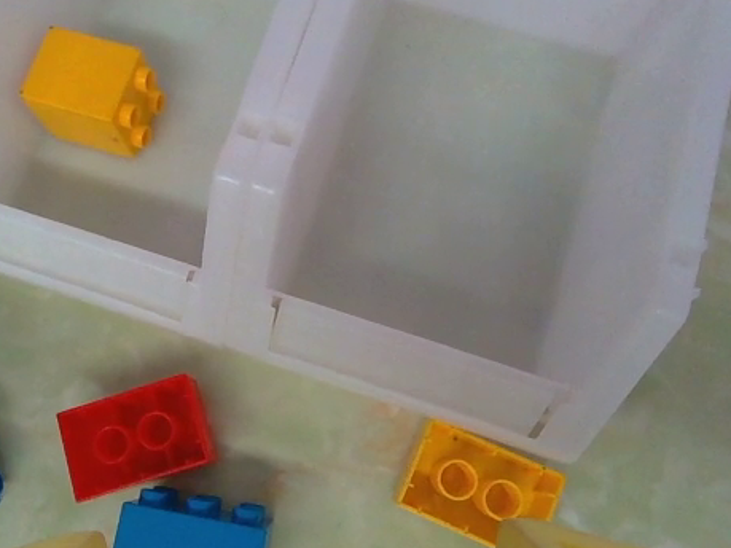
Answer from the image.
What is the depth value of the yellow-orange lego at (91,91) in centimetres? Leave out the unit.
23.0
Measure the width of the yellow-orange lego at (91,91) from the image. Measure in centimetres. Leave out the unit.
5.1
